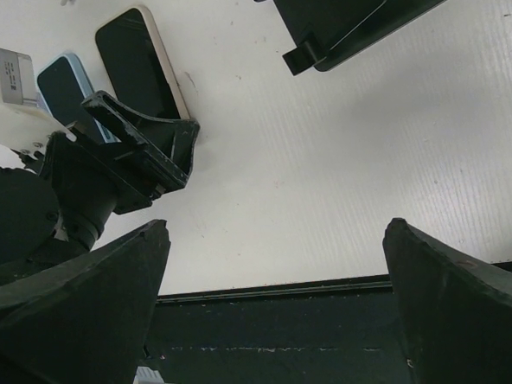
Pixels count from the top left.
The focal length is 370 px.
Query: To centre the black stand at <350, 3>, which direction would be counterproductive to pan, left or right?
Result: left
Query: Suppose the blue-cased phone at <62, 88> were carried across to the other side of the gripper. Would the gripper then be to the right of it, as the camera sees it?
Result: no
